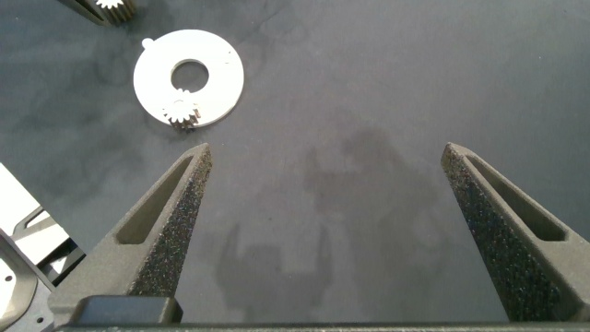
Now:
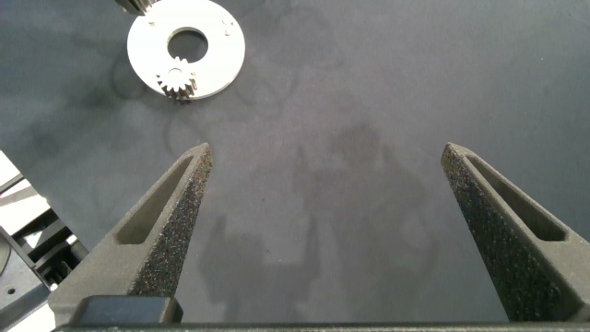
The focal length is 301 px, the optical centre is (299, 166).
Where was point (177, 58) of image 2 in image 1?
[180, 89]
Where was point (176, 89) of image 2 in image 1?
[181, 120]
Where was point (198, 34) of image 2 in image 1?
[199, 64]
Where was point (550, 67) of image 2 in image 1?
[549, 66]
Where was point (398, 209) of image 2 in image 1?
[404, 220]
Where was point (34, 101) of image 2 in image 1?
[52, 140]
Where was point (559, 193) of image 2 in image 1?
[568, 192]
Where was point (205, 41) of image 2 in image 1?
[205, 70]
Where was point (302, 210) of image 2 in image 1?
[309, 227]
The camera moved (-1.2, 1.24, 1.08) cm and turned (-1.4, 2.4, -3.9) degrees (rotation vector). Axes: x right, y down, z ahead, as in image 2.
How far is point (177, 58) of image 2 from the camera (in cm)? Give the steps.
Same point in image 1: (180, 89)
Lens distortion: small
Without the rotation = (180, 89) rotated by (1.4, -2.4, 3.9) degrees = (170, 71)
Parallax in y = 71 - 58 = 13 px
Pixels from centre = 71 - 166 = -95 px
Depth = (focal length * move down - pixels from centre * move ahead) / parallax = (301 * 1.24 - (-95) * 1.08) / 13 = (373.24 - (-102.6)) / 13 = 475.84 / 13 = 36.6 cm
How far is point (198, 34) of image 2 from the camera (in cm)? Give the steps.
Same point in image 1: (199, 64)
Lens distortion: small
Without the rotation = (199, 64) rotated by (1.4, -2.4, 3.9) degrees = (191, 47)
Parallax in y = 47 - 34 = 13 px
Pixels from centre = 47 - 166 = -119 px
Depth = (focal length * move down - pixels from centre * move ahead) / parallax = (301 * 1.24 - (-119) * 1.08) / 13 = (373.24 - (-128.52)) / 13 = 501.76 / 13 = 38.6 cm
